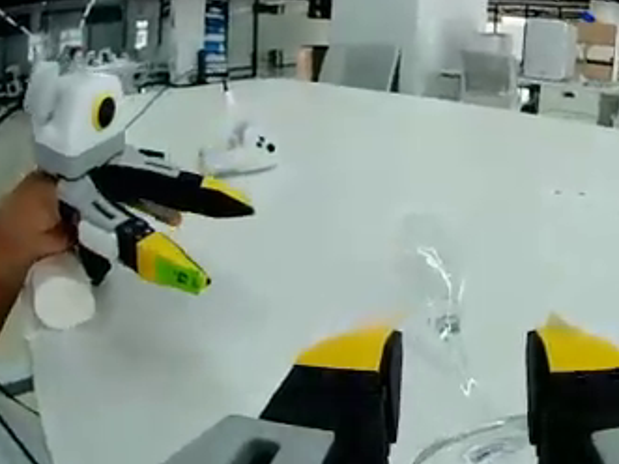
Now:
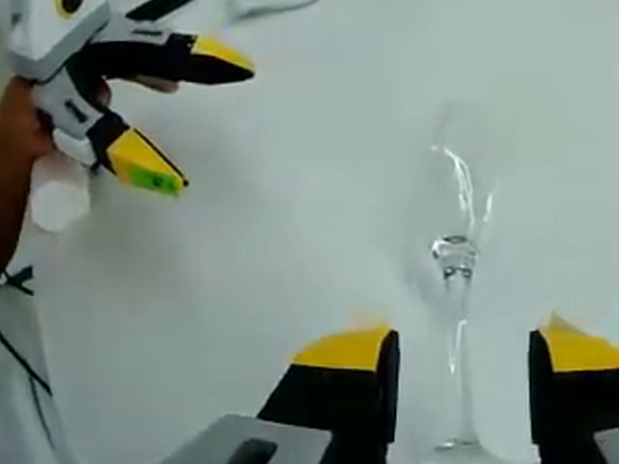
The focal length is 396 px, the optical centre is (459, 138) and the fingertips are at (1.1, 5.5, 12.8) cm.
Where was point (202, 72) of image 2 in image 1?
[208, 205]
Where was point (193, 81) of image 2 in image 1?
[198, 213]
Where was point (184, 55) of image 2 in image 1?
[194, 188]
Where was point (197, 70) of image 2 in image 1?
[204, 203]
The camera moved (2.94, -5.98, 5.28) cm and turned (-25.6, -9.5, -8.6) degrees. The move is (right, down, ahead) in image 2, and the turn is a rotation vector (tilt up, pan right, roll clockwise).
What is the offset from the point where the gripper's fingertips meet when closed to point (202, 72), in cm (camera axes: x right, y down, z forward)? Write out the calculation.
Same point in image 1: (208, 205)
Lens distortion: large, but it has little effect on this depth
Corrected for the turn = (208, 205) rotated by (25.6, 9.5, 8.6) degrees = (290, -6)
Disparity in x = 290 - 202 = 88 px
Pixels from centre = 290 - 459 = -169 px
Depth = (focal length × move right - pixels from centre × move ahead) / disparity = (396 × 2.94 - (-169) × 5.28) / 88 = (1164.24 - (-892.32)) / 88 = 2056.56 / 88 = 23.4 cm
Right of the camera ≈ -18.1 cm
Down from the camera ≈ -4.7 cm
Offset = (right, down, depth) - fingertips = (-18.1, -4.7, 23.4) - (1.1, 5.5, 12.8) = (-19.2, -10.2, 10.6) cm
Would closing now pinch that exact spot? no
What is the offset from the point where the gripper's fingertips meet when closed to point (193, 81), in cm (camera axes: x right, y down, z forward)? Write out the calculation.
Same point in image 1: (198, 213)
Lens distortion: large, but it has little effect on this depth
Corrected for the turn = (198, 213) rotated by (25.6, 9.5, 8.6) degrees = (282, 1)
Disparity in x = 282 - 193 = 89 px
Pixels from centre = 282 - 459 = -177 px
Depth = (focal length × move right - pixels from centre × move ahead) / disparity = (396 × 2.94 - (-177) × 5.28) / 89 = (1164.24 - (-934.56)) / 89 = 2098.8 / 89 = 23.6 cm
Right of the camera ≈ -19.1 cm
Down from the camera ≈ -4.1 cm
Offset = (right, down, depth) - fingertips = (-19.1, -4.1, 23.6) - (1.1, 5.5, 12.8) = (-20.2, -9.6, 10.8) cm
Would closing now pinch that exact spot? no
